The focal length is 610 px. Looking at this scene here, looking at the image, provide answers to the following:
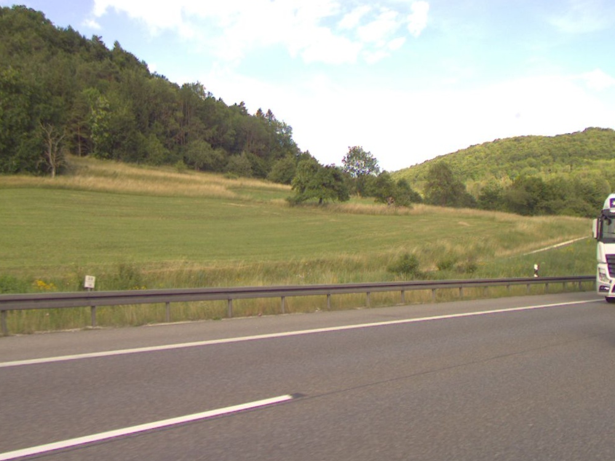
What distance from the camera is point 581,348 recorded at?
426 inches

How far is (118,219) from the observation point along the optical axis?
60164 millimetres

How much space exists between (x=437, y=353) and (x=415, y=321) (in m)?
4.91

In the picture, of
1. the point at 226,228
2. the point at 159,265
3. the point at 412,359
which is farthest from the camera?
the point at 226,228

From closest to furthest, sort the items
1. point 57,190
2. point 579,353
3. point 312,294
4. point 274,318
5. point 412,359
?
point 412,359 < point 579,353 < point 274,318 < point 312,294 < point 57,190

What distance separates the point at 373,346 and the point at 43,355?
210 inches

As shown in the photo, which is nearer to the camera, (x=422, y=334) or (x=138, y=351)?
(x=138, y=351)

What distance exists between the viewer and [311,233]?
63679 millimetres

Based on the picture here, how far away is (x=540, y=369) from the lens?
8.70 meters

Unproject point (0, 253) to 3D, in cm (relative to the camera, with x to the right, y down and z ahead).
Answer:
(-1890, 133, 3549)

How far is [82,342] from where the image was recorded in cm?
1018

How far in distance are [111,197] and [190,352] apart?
7141 cm

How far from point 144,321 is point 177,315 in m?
1.79

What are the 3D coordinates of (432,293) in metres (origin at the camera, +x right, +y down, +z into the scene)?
(4.78, 2.41, 24.78)

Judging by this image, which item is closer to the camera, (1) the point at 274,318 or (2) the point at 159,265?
(1) the point at 274,318

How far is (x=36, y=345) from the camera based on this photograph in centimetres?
963

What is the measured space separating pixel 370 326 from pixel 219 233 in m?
46.3

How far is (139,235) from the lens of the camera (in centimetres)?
5160

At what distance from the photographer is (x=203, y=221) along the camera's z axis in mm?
66363

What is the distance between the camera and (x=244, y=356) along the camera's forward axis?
9.09 meters

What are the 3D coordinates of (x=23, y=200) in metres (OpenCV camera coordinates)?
(-30.74, -3.16, 62.77)

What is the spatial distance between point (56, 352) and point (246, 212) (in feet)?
226

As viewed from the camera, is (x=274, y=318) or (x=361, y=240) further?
(x=361, y=240)
